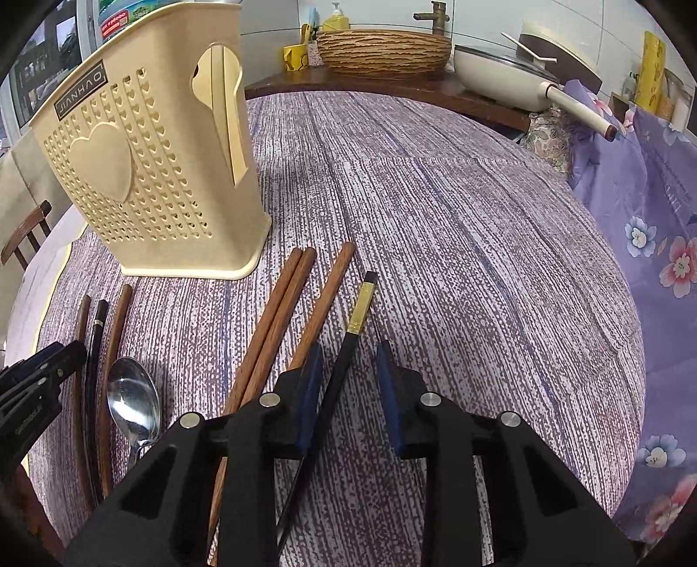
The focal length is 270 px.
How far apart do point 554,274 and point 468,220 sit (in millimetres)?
80

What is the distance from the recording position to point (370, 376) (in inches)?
4.80

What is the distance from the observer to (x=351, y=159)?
0.243 metres

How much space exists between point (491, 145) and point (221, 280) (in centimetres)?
34.7

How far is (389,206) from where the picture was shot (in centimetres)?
19.8

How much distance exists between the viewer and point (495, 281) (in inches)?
6.01

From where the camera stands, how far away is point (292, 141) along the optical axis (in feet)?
0.898

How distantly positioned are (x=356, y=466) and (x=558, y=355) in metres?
0.129

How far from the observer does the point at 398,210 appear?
0.641 feet

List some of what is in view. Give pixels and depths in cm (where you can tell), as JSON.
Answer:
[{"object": "purple striped cloth", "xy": [458, 227], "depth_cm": 18.4}, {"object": "woven basket", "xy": [384, 50]}, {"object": "pan", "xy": [501, 74], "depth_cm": 36.9}, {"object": "gold band", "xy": [360, 309]}, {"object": "floral cloth", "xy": [654, 244]}]

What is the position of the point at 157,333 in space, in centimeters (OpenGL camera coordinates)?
(-11.8, -3.2, -13.3)

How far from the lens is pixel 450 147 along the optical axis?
0.272m

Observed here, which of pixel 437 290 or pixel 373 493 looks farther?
pixel 437 290

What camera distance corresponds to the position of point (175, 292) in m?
0.152

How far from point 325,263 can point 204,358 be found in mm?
91

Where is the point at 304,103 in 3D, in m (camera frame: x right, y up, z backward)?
(-0.076, 0.305, -0.383)

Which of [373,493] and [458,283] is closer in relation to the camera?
[373,493]

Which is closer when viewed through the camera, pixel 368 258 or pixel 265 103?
pixel 368 258
